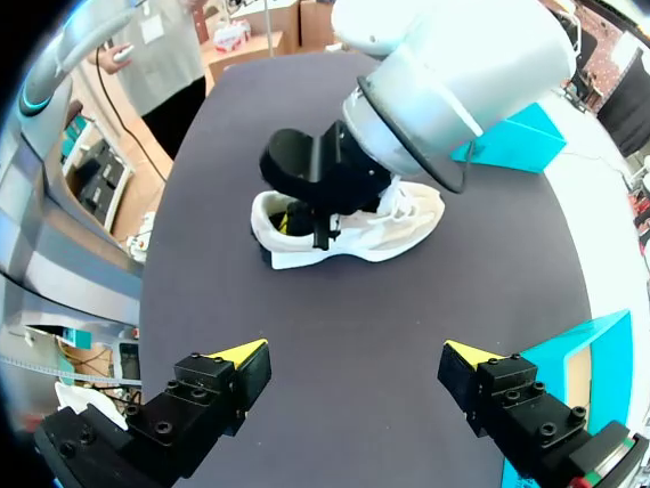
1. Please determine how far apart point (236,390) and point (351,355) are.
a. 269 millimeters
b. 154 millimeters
a. 269 millimeters
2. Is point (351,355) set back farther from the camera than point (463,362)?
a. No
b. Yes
b. Yes
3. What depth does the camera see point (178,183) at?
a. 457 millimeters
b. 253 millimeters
a. 457 millimeters
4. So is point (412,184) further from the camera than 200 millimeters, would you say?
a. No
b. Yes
b. Yes
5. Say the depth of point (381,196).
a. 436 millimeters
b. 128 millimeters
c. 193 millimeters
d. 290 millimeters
d. 290 millimeters
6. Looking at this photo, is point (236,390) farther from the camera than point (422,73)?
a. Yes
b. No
b. No
